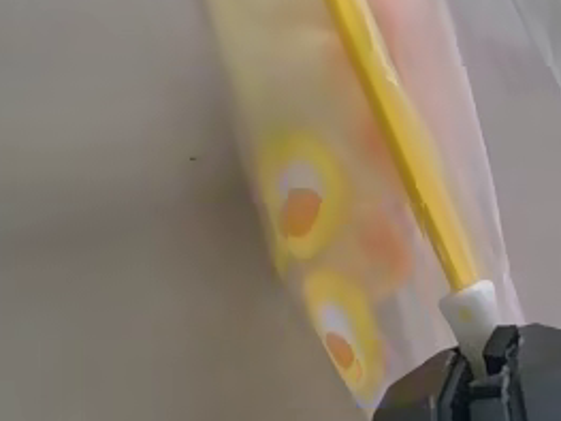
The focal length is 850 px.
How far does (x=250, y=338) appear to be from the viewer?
201mm

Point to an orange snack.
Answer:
(301, 114)

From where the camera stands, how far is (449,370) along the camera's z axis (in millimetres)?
82

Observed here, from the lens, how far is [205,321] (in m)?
0.197

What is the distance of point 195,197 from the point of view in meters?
0.209

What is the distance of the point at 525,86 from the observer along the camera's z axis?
1.026 ft
